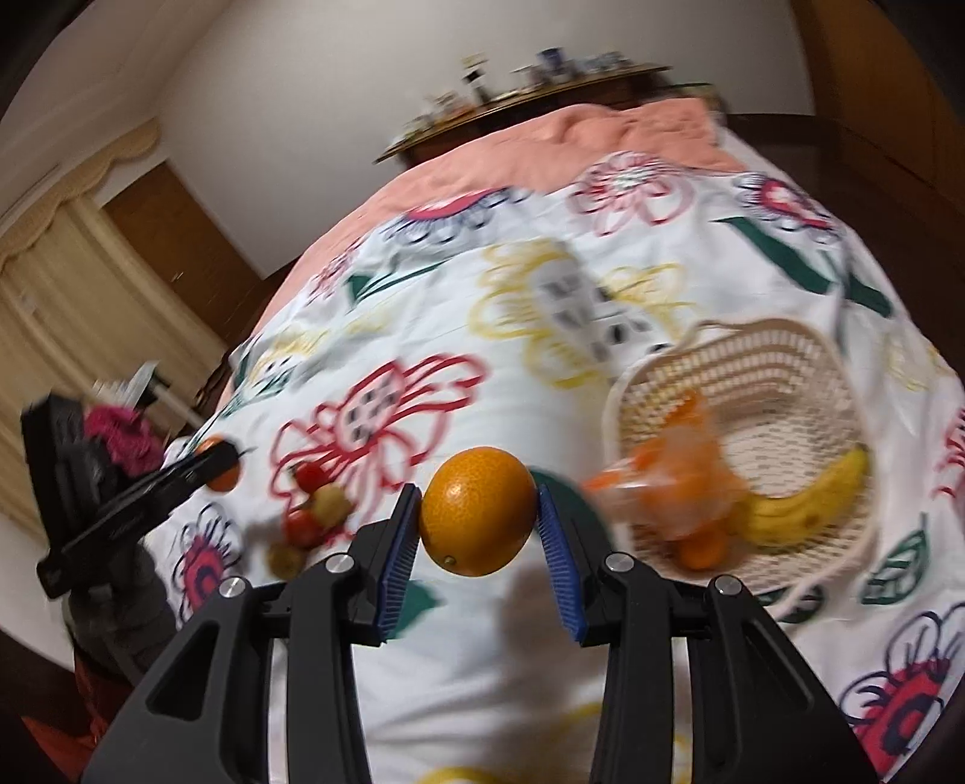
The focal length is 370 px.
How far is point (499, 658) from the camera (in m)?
0.12
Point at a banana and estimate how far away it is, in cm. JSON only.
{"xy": [778, 523], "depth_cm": 16.0}
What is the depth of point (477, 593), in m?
0.14
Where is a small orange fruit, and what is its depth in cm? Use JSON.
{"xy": [477, 518], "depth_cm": 10.4}
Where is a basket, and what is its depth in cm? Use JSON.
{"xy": [772, 382], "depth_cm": 21.2}
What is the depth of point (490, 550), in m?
0.10
